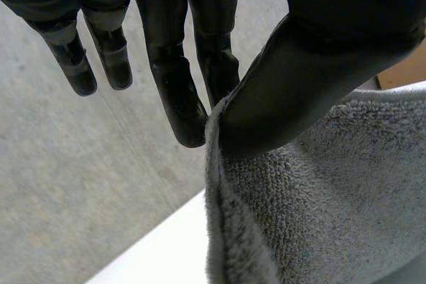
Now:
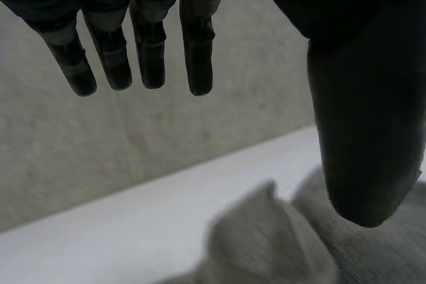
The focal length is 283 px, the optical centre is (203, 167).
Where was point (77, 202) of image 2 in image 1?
[134, 239]
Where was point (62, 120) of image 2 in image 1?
[104, 175]
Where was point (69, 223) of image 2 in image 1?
[141, 257]
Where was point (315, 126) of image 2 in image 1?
hidden
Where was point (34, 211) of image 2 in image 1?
[103, 258]
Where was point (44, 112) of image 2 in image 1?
[89, 173]
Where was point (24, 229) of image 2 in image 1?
[102, 275]
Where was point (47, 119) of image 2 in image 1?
[93, 179]
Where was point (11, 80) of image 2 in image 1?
[57, 156]
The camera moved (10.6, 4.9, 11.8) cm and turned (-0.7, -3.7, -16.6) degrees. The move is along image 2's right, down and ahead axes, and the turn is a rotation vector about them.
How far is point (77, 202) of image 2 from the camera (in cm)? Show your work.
In image 1: (134, 239)
Lens distortion: small
Without the rotation = (134, 239) rotated by (0.7, 3.7, 16.6) degrees = (136, 215)
Parallax in x = 136 - 77 = 59 px
Pixels from centre = 136 - 203 = -67 px
Depth = (focal length * move right - pixels from centre * move ahead) / parallax = (283 * 10.6 - (-67) * 11.8) / 59 = (2999.8 - (-790.6)) / 59 = 3790.4 / 59 = 64.2 cm
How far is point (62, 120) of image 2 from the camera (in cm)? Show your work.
In image 1: (104, 175)
Lens distortion: small
Without the rotation = (104, 175) rotated by (0.7, 3.7, 16.6) degrees = (126, 146)
Parallax in x = 126 - 62 = 64 px
Pixels from centre = 126 - 203 = -77 px
Depth = (focal length * move right - pixels from centre * move ahead) / parallax = (283 * 10.6 - (-77) * 11.8) / 64 = (2999.8 - (-908.6)) / 64 = 3908.4 / 64 = 61.1 cm
